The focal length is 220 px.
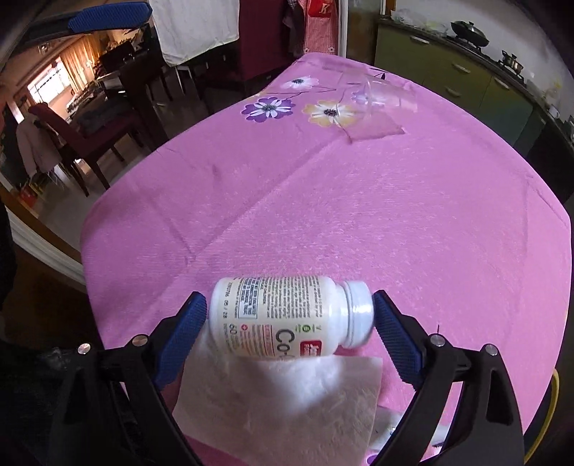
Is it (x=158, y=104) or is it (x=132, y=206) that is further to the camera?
(x=158, y=104)

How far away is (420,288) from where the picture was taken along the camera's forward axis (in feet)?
0.44

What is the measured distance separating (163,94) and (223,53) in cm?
146.6

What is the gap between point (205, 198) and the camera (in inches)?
7.36

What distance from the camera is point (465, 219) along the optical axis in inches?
6.17

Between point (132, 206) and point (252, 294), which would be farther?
point (132, 206)

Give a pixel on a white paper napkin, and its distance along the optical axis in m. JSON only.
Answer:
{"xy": [280, 405], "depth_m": 0.106}

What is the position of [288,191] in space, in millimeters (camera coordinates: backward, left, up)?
(-183, -3, 38)

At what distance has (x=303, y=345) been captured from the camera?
0.10m

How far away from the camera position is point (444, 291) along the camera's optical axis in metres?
0.13

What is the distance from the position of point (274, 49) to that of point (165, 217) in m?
1.29

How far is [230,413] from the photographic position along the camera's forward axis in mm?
104

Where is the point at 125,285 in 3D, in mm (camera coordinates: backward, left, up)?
(-151, 138, -42)

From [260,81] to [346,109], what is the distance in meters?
1.15

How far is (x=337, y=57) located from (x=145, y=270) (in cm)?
47.3

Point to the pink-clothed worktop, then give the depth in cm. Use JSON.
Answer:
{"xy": [359, 201], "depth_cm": 17.4}

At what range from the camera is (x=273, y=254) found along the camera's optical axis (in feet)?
0.51

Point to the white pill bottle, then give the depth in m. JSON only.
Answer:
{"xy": [287, 315], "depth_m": 0.097}

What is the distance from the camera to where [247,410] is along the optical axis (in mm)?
105
